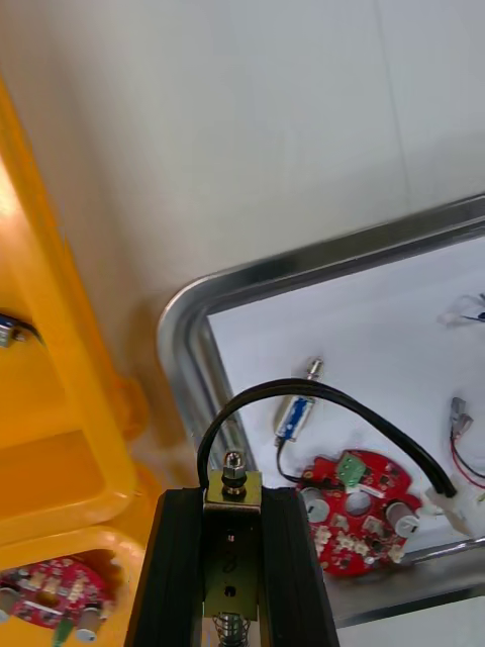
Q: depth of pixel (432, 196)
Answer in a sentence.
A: Looking through the camera, pixel (432, 196) is about 219 millimeters away.
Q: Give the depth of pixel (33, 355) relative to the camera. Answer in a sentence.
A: In this image, the depth of pixel (33, 355) is roughly 241 millimeters.
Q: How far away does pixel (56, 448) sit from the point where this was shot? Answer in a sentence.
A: Pixel (56, 448) is at a depth of 244 millimeters.
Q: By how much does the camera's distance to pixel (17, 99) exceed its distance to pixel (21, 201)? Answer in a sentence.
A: The extra depth of pixel (17, 99) over pixel (21, 201) is 51 millimeters.
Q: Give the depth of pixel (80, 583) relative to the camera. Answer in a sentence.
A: In camera coordinates, pixel (80, 583) has a depth of 272 millimeters.
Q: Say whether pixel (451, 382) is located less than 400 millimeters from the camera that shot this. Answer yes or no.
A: yes
